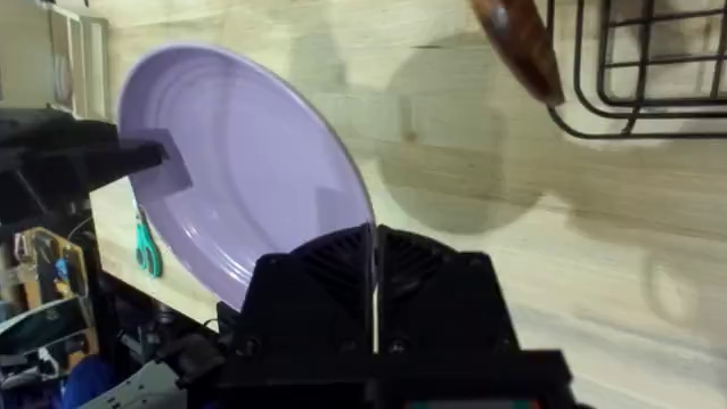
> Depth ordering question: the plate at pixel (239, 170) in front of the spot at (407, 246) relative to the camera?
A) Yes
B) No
B) No
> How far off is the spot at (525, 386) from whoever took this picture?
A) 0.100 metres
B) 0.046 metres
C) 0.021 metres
A) 0.100 metres
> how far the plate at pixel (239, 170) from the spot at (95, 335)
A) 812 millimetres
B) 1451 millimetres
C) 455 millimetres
B) 1451 millimetres
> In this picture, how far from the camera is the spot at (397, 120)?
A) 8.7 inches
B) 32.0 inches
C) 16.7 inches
C) 16.7 inches
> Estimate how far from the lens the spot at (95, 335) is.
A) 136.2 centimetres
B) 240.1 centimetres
A) 136.2 centimetres
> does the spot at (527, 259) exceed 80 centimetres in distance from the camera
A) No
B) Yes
A) No
